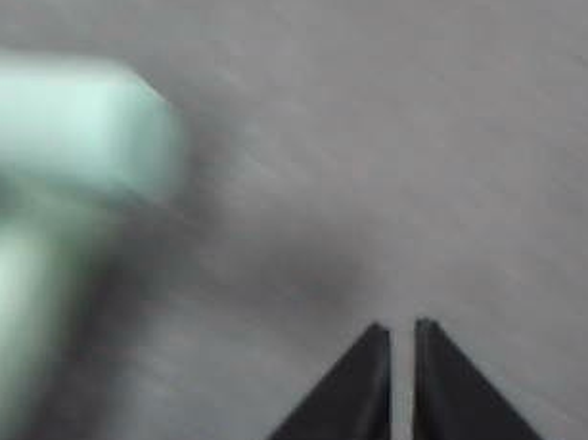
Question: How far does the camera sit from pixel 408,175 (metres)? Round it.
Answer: 0.37 m

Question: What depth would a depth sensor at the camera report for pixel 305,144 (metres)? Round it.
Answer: 0.41 m

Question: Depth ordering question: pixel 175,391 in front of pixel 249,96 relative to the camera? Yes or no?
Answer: yes

